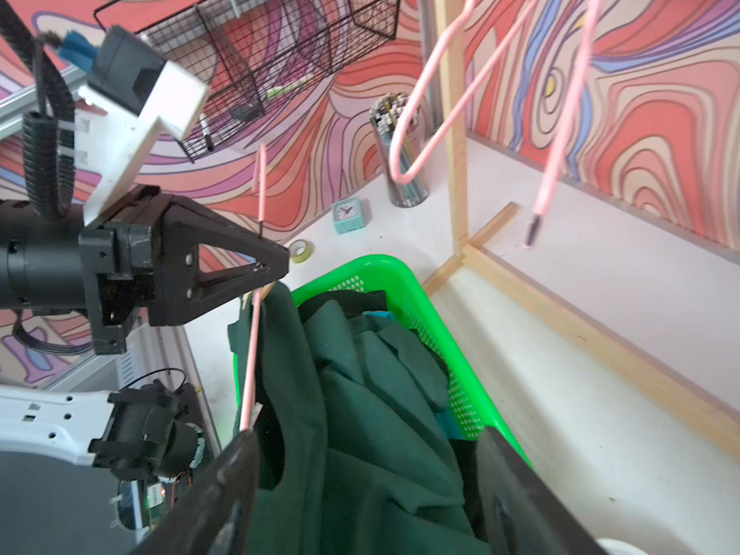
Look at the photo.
### lateral delta fingertips to the green basket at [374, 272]
left: 0.002 meters

### How far does the arm still need to advance before the fingertips are even with the green basket?
0.379 meters

